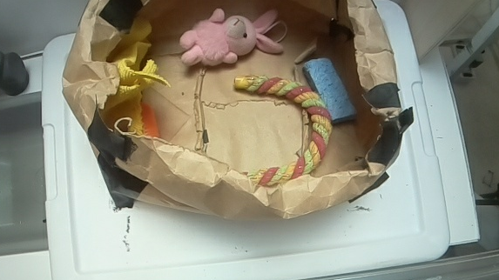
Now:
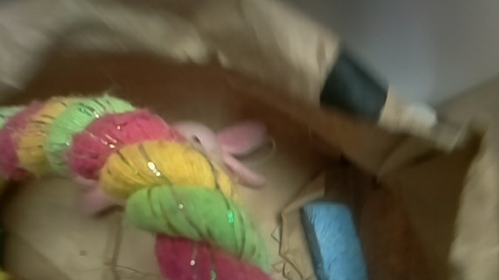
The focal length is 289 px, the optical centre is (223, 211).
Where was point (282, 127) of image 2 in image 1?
[289, 16]
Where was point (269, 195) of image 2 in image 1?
[286, 58]
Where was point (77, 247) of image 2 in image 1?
[180, 90]
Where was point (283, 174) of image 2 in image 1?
[293, 46]
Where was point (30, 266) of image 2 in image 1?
[156, 100]
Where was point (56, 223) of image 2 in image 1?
[169, 79]
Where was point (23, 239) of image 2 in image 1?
[153, 87]
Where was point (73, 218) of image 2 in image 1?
[177, 76]
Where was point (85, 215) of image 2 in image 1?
[184, 74]
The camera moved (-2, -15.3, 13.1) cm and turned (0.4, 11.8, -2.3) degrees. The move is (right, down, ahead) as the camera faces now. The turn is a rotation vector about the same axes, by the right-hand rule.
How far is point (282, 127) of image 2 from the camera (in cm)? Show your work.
Match in image 1: (289, 16)
Lens distortion: too large to triangulate
Depth ≈ 17.5 cm
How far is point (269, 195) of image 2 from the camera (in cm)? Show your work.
Match in image 1: (286, 58)
Lens distortion: small
Corrected for the turn = (286, 58) rotated by (-0.4, -11.8, 2.3) degrees = (231, 66)
Disparity in y = 66 − 195 = -129 px
Pixels from centre = 66 − 211 = -145 px
Depth = (focal length × move down − pixels from centre × move ahead) / disparity = (289 × (-15.3) − (-145) × 13.1) / (-129) = (-4421.7 − (-1899.5)) / (-129) = -2522.2 / (-129) = 19.6 cm
